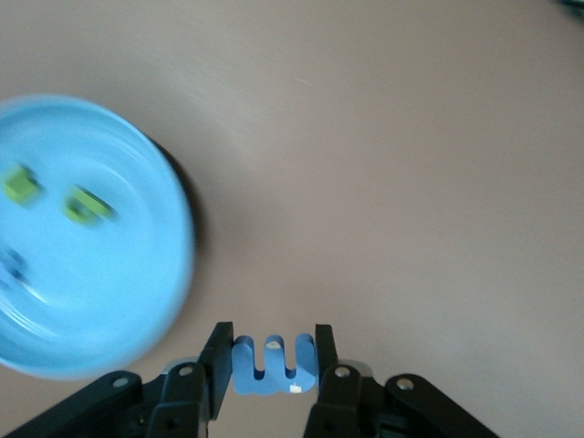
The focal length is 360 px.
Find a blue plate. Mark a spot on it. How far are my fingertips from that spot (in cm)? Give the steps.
Where the fingertips would meet: at (272, 356), depth ≈ 16.4 cm
Blue plate: at (98, 230), depth ≈ 26.9 cm
Forward = object depth - fingertip depth = 26.9 - 16.4 = 10.5 cm
Right of the fingertips ≈ -14.0 cm
Down from the fingertips ≈ -5.7 cm
Straight-line distance = √(forward² + right² + down²) = √(10.5² + (-14.0)² + (-5.7)²) = 18.4 cm
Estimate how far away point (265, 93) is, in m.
0.263
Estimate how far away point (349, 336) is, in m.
0.266
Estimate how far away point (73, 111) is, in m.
0.252
